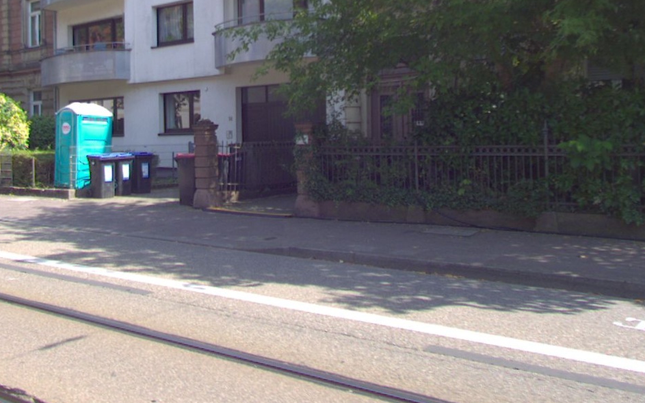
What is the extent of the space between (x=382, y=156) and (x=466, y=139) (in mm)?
1434

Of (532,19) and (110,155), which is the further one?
(110,155)

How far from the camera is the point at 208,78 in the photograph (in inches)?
824

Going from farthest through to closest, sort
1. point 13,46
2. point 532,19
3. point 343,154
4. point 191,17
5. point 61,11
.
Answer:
point 13,46, point 61,11, point 191,17, point 343,154, point 532,19

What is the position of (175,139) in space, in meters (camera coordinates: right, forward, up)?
(-4.82, 21.92, 1.93)

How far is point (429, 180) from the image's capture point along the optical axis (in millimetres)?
11300

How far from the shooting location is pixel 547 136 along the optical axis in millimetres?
10189

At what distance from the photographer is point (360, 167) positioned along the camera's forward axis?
11886mm

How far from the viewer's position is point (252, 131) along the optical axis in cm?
2049

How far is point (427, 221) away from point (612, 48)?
3569 mm

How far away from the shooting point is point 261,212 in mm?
13239

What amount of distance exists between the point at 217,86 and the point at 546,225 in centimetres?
1298

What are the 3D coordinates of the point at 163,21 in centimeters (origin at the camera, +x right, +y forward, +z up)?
(-534, 2219, 589)

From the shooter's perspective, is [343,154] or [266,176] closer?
[343,154]

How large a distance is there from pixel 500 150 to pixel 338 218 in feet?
9.55

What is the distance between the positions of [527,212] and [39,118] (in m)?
18.3

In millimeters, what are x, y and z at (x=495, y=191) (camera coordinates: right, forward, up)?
(2543, 10708, 175)

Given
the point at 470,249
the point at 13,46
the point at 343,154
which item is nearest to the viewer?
the point at 470,249

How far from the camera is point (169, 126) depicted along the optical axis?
74.9 feet

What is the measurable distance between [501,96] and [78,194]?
10.5 metres

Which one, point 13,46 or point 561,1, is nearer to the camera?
point 561,1

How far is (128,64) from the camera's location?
2242 centimetres

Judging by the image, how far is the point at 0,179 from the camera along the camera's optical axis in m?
18.2
